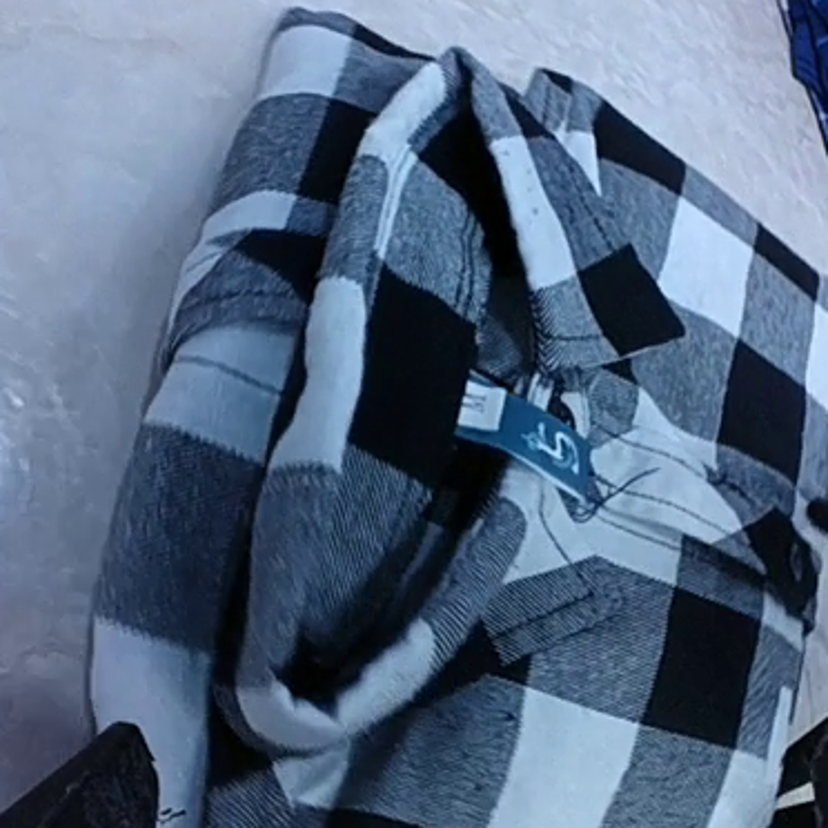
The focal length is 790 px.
small blue label position in the image = [528, 432]
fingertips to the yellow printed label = No yellow printed label in this image
